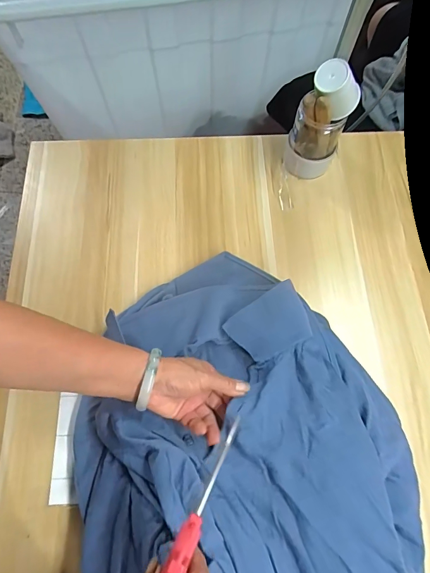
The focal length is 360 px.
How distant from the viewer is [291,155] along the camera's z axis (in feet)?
1.96

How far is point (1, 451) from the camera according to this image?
45.4 cm

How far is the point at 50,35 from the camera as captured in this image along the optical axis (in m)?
0.73

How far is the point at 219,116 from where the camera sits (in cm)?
110.3

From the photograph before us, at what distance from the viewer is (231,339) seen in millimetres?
490

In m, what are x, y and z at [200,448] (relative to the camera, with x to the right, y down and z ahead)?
(-0.017, 0.194, 0.434)

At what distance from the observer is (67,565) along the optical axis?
0.43m

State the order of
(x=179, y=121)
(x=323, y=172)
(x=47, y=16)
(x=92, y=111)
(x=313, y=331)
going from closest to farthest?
(x=313, y=331) → (x=323, y=172) → (x=47, y=16) → (x=92, y=111) → (x=179, y=121)

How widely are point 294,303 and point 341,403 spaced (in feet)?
0.44

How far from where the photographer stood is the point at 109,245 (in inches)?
22.79

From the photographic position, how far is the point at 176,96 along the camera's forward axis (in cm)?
100.9

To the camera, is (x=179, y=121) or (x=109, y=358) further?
(x=179, y=121)

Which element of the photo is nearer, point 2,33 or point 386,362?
point 386,362

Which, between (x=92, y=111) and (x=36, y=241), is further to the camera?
(x=92, y=111)

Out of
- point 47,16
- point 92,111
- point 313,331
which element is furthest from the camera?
point 92,111

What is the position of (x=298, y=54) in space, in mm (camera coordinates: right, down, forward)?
(224, -620, 965)

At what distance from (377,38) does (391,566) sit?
4.018 ft

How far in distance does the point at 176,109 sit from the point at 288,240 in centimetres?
67.8

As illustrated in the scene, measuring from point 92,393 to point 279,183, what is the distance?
43.3cm

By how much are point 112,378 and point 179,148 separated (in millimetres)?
426

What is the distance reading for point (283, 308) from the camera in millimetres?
471

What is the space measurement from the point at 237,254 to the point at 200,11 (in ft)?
1.88

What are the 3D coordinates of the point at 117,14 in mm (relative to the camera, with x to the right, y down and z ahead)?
(-196, -547, 725)
